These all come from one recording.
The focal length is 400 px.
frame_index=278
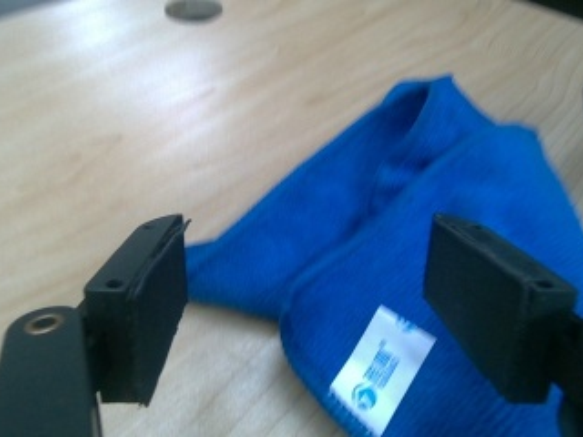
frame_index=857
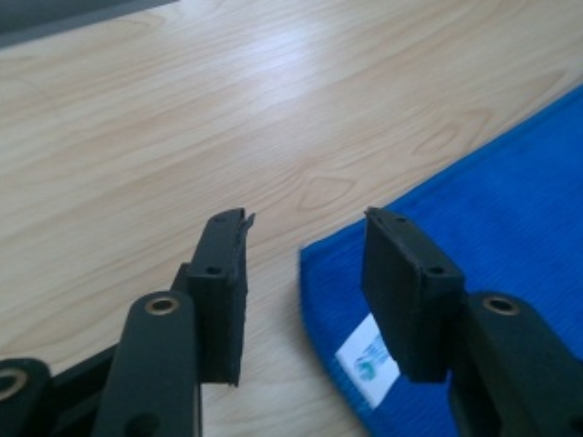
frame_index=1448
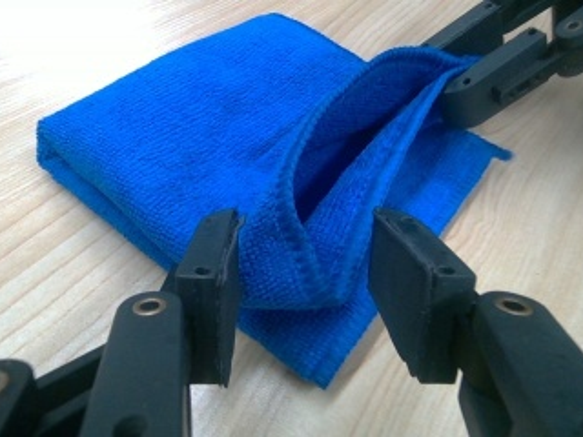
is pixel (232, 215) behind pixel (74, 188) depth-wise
No
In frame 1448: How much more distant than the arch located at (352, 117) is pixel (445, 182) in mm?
Approximately 24 mm
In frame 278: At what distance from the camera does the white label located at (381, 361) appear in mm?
Approximately 141 mm
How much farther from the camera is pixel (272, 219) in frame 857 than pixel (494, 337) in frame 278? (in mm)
95 mm
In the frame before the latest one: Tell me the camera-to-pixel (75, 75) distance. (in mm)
Approximately 213 mm
